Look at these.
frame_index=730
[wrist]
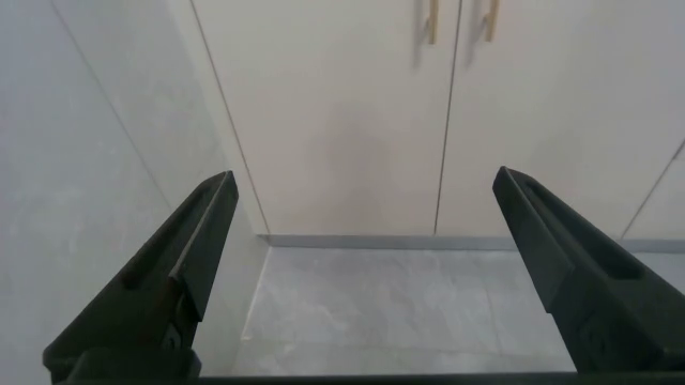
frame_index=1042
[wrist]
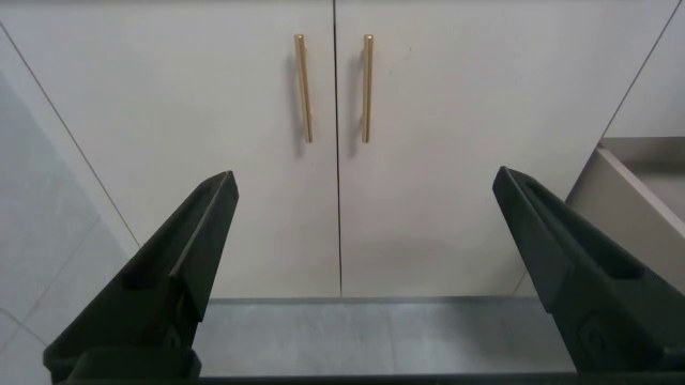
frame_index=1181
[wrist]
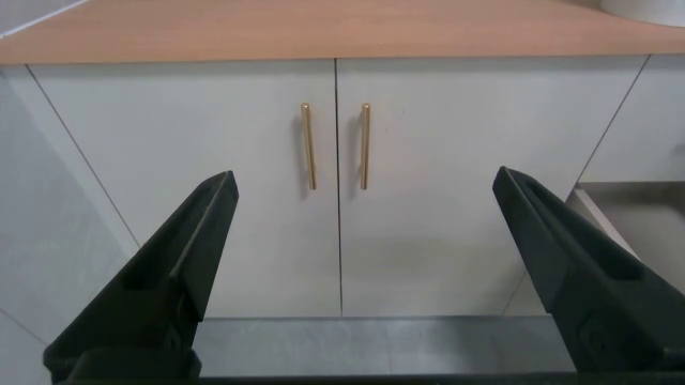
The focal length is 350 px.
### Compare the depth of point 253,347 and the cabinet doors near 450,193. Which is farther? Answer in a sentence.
I think point 253,347.

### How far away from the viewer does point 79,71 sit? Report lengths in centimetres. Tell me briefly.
Depth: 44.2cm.

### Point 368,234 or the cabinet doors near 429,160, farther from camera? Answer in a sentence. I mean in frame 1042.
It would be point 368,234.

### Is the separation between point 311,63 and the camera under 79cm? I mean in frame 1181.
yes

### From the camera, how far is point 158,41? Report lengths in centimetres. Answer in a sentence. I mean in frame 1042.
That's 42.2cm.

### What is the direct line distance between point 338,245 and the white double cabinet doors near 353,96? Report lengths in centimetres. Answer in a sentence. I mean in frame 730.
That's roughly 45.4cm.

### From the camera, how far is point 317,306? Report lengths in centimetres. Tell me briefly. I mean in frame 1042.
91.1cm or so.

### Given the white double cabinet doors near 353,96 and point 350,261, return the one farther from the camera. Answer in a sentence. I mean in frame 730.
Point 350,261 is the farther one.

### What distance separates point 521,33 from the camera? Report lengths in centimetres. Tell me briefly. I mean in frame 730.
Estimated at 52.5cm.

